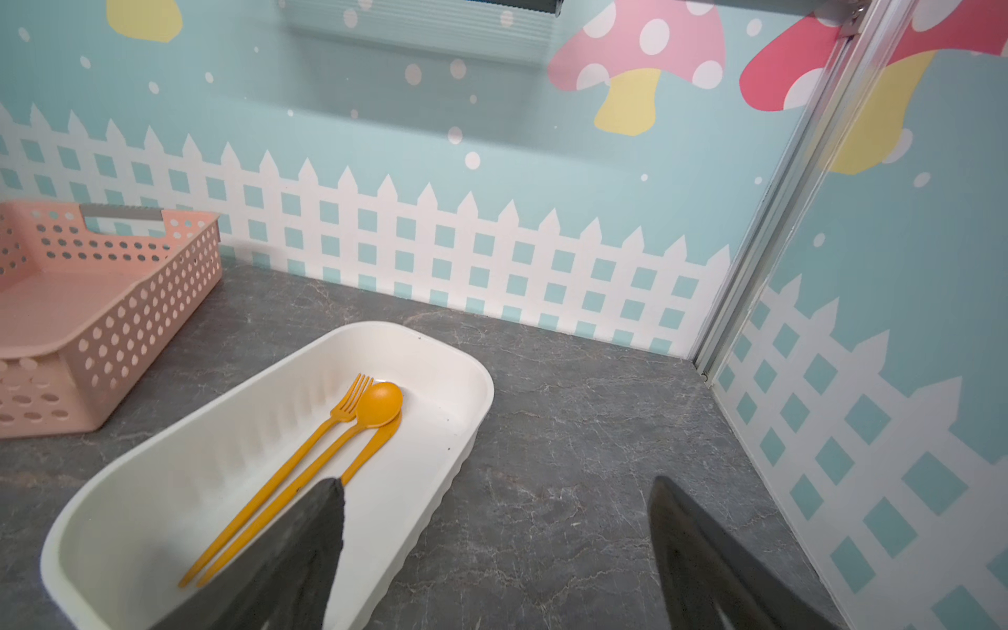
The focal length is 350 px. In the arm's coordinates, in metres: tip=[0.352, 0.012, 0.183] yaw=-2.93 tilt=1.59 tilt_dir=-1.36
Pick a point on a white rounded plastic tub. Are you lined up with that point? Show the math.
White rounded plastic tub: at (420, 463)
Going straight down, the gripper lands: below the image
Error right in the image ≈ -0.033 m
Error up in the image ≈ 0.151 m
Image right, in the arm's axes = (cos(yaw), sin(yaw)) = (cos(-2.93), sin(-2.93)) = (-0.978, -0.210)
Image up, in the arm's axes = (-sin(yaw), cos(yaw)) = (0.210, -0.978)
Move = error right × image right + error up × image up = -0.033 × (-0.978, -0.210) + 0.151 × (0.210, -0.978) = (0.064, -0.141) m
New position = tip + move = (0.352, 0.012) + (0.064, -0.141) = (0.416, -0.129) m
Length of the move = √(0.064² + (-0.141)²) = 0.155 m
Lined up (within 0.02 m)? 0.155 ≥ 0.02, so no
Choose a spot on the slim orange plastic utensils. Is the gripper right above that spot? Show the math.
Slim orange plastic utensils: at (349, 431)
Going straight down, the gripper lands: below the image
Error right in the image ≈ -0.099 m
Error up in the image ≈ 0.169 m
Image right, in the arm's axes = (cos(yaw), sin(yaw)) = (cos(-2.93), sin(-2.93)) = (-0.978, -0.210)
Image up, in the arm's axes = (-sin(yaw), cos(yaw)) = (0.210, -0.978)
Move = error right × image right + error up × image up = -0.099 × (-0.978, -0.210) + 0.169 × (0.210, -0.978) = (0.132, -0.144) m
New position = tip + move = (0.352, 0.012) + (0.132, -0.144) = (0.484, -0.132) m
Length of the move = √(0.132² + (-0.144)²) = 0.195 m
Lined up (within 0.02 m)? 0.195 ≥ 0.02, so no
